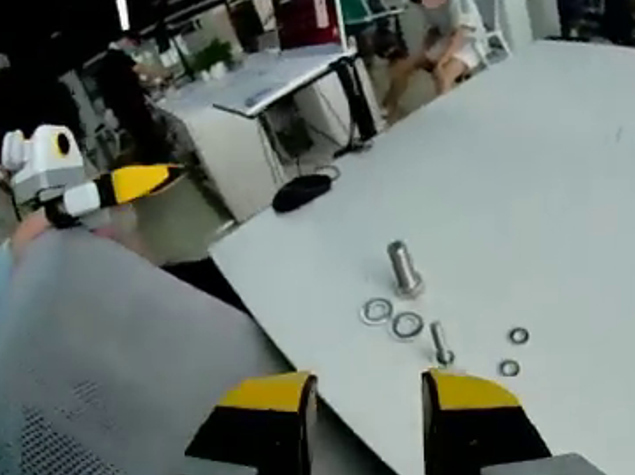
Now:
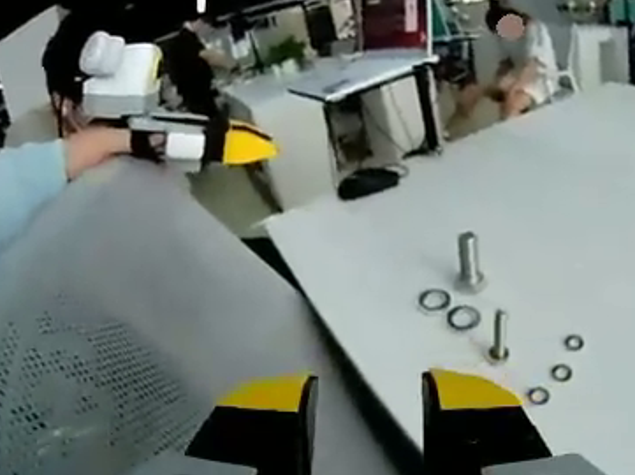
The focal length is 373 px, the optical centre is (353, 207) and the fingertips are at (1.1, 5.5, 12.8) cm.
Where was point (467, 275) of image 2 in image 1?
[403, 282]
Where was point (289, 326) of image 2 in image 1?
[245, 351]
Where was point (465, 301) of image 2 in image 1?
[406, 308]
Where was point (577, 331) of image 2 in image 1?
[522, 323]
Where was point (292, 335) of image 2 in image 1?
[249, 360]
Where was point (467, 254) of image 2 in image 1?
[399, 263]
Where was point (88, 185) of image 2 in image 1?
[34, 267]
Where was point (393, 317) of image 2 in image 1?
[341, 332]
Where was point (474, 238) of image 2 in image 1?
[403, 247]
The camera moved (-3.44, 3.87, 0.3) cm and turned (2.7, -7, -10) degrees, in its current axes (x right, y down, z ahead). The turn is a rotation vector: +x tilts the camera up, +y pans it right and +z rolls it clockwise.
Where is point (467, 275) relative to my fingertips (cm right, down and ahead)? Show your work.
In image 1: (403, 282)
Lens distortion: small
Without the rotation = (403, 282) rotated by (-2.7, 7, 10) degrees = (435, 314)
Disparity in y = 314 - 275 = 39 px
Pixels from centre = 314 - 207 = 107 px
Depth = (focal length * move down - pixels from centre * move ahead) / disparity = (373 * 3.87 - 107 * 0.3) / 39 = (1443.51 - 32.1) / 39 = 1411.41 / 39 = 36.2 cm
Right of the camera: about 11.5 cm
Down from the camera: about 6.9 cm
Offset = (right, down, depth) - fingertips = (11.5, 6.9, 36.2) - (1.1, 5.5, 12.8) = (10.4, 1.4, 23.4) cm
Would the fingertips close on that exact spot? no
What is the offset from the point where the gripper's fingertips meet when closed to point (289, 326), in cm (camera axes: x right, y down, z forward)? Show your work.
In image 1: (245, 351)
Lens distortion: too large to triangulate
Depth by eye: about 37.2 cm
Right of the camera: about -6.7 cm
Down from the camera: about 12.4 cm
Offset = (right, down, depth) - fingertips = (-6.7, 12.4, 37.2) - (1.1, 5.5, 12.8) = (-7.8, 6.9, 24.4) cm
Would the fingertips close on that exact spot? no
